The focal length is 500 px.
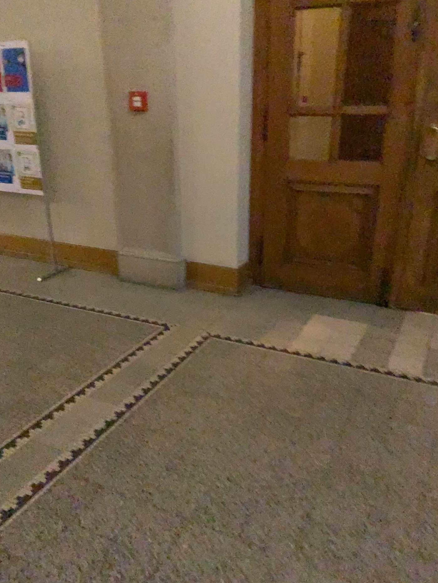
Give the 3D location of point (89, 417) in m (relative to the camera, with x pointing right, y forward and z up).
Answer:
(-0.64, 2.48, -0.63)

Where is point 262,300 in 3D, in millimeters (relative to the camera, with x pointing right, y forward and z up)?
(344, 3892, -71)

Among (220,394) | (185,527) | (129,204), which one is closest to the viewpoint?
(185,527)

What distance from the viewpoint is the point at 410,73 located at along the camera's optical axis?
3.25 metres

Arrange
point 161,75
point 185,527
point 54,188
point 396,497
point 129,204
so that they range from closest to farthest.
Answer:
point 185,527, point 396,497, point 161,75, point 129,204, point 54,188

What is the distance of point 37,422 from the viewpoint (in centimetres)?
244

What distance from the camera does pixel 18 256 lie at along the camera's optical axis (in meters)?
4.95

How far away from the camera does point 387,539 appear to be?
5.90 ft

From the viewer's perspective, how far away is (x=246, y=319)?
357cm

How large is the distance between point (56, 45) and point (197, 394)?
3171mm

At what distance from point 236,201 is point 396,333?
1.53 metres

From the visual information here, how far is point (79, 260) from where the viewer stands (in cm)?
471

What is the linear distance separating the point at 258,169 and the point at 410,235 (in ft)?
4.11

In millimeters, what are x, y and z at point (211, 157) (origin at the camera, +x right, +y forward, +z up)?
(-59, 3814, 1033)

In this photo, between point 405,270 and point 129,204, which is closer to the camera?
point 405,270

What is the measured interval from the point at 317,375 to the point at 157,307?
1424 mm

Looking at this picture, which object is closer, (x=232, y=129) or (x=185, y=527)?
(x=185, y=527)

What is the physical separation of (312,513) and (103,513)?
796 millimetres

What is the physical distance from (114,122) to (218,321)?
70.8 inches

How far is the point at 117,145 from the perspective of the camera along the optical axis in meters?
4.00

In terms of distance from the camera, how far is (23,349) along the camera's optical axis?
3148mm

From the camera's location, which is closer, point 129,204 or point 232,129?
point 232,129

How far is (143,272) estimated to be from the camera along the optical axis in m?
4.20
